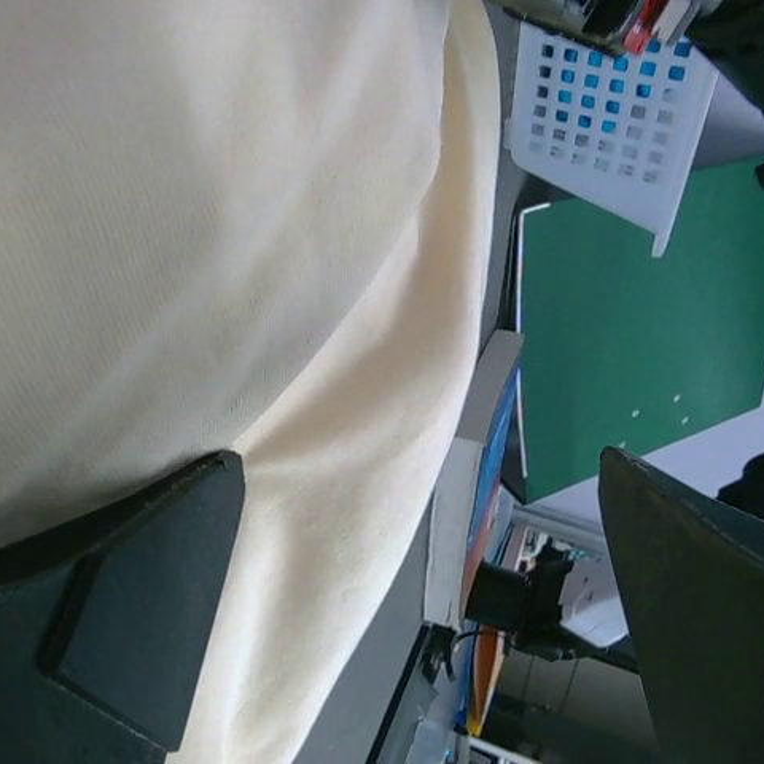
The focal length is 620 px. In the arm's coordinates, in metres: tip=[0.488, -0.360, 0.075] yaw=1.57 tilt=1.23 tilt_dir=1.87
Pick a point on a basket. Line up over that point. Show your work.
Basket: at (602, 126)
Going straight down, the gripper lands at: (271, 427)
Error right in the picture ≈ 0.269 m
Error up in the picture ≈ 0.024 m
Picture right, in the arm's axes = (cos(yaw), sin(yaw)) = (cos(1.57), sin(1.57)) = (0.001, 1.000)
Picture up, in the arm's axes = (-sin(yaw), cos(yaw)) = (-1.000, 0.001)
Move = error right × picture right + error up × picture up = 0.269 × (0.001, 1.000) + 0.024 × (-1.000, 0.001) = (-0.024, 0.269) m
New position = tip + move = (0.488, -0.360) + (-0.024, 0.269) = (0.464, -0.091) m
Length of the move = √((-0.024)² + 0.269²) = 0.270 m
Already lined up (within 0.02 m)? 0.270 ≥ 0.02, so no
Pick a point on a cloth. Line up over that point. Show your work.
Cloth: at (191, 223)
Going straight down, the gripper lands at: (271, 427)
Error right in the picture ≈ -0.014 m
Error up in the picture ≈ 0.060 m
Picture right, in the arm's axes = (cos(yaw), sin(yaw)) = (cos(1.57), sin(1.57)) = (0.001, 1.000)
Picture up, in the arm's axes = (-sin(yaw), cos(yaw)) = (-1.000, 0.001)
Move = error right × picture right + error up × picture up = -0.014 × (0.001, 1.000) + 0.060 × (-1.000, 0.001) = (-0.060, -0.014) m
New position = tip + move = (0.488, -0.360) + (-0.060, -0.014) = (0.428, -0.374) m
Length of the move = √((-0.060)² + (-0.014)²) = 0.062 m
Already lined up (within 0.02 m)? 0.062 ≥ 0.02, so no
